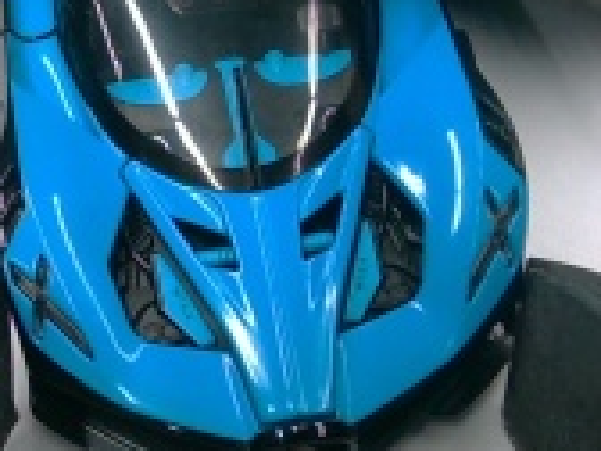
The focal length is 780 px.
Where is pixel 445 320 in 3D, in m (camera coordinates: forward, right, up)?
(0.083, 0.015, -0.010)

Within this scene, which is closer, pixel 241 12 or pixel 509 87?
pixel 241 12

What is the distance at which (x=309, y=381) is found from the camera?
0.079 metres

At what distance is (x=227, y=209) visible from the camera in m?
0.083

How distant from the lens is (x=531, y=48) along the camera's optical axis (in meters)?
0.144

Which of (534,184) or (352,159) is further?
(534,184)

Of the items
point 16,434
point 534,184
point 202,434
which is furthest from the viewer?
point 534,184

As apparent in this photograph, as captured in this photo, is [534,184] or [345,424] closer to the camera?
[345,424]

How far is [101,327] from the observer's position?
3.09 inches

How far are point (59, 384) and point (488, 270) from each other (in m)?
0.047

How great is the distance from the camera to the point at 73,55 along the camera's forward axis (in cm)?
8.9

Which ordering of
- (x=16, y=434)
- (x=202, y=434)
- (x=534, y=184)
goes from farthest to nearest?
(x=534, y=184), (x=16, y=434), (x=202, y=434)

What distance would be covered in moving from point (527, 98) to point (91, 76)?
0.079 meters

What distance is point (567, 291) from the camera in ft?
0.271

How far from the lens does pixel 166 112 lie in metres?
0.086

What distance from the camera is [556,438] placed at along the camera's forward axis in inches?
3.35

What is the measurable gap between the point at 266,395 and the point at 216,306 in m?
0.010

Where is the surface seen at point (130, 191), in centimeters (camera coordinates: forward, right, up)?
(8.3, -1.9, 0.4)

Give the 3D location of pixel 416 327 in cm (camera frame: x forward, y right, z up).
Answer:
(8.3, 1.2, -1.1)

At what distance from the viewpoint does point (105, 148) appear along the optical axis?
0.278 ft

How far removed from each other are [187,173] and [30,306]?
0.022m
